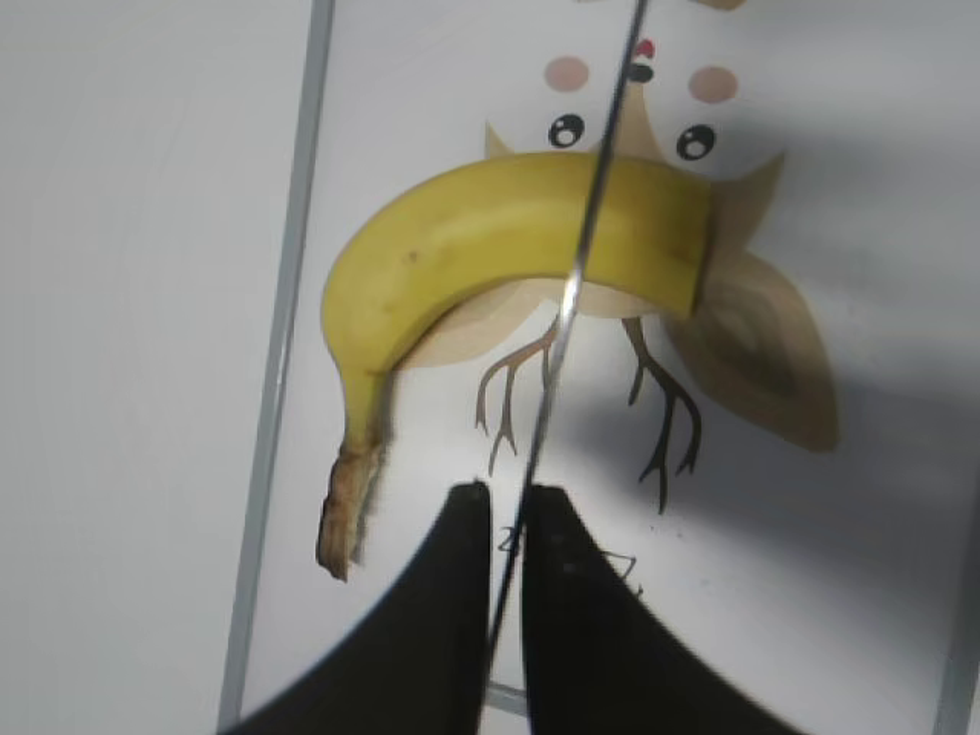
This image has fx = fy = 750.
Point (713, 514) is 0.0 inches above the table.
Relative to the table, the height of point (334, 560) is 0.7 inches.
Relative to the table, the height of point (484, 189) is 1.3 inches.
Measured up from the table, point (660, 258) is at 1.1 inches.
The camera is 9.1 inches above the table.
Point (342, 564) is 0.7 inches above the table.
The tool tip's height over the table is 4.5 inches.
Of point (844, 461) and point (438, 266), point (438, 266) is higher.
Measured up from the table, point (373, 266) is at 1.2 inches.
